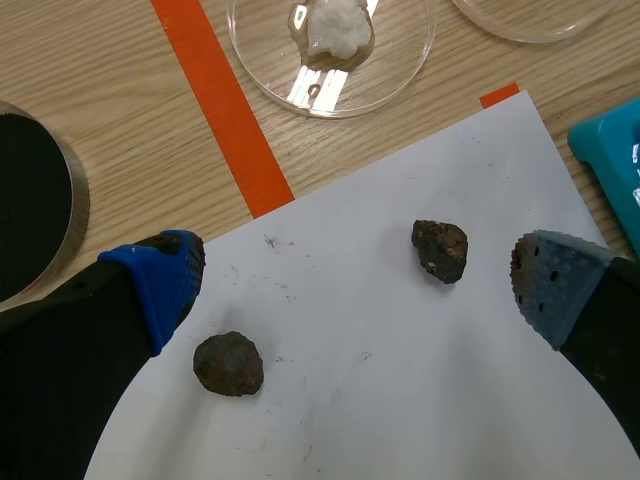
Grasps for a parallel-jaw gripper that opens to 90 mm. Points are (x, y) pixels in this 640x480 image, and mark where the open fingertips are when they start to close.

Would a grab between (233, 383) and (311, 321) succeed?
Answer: No

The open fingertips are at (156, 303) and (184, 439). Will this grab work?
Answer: No

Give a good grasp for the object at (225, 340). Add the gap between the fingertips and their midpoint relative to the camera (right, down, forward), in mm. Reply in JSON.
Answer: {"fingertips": [[189, 319], [279, 405]], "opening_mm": 51, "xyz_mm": [-37, 48, 162]}

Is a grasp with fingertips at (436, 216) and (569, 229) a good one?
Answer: No

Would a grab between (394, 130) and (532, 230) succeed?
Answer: No

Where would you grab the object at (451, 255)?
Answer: [[386, 254], [481, 253]]

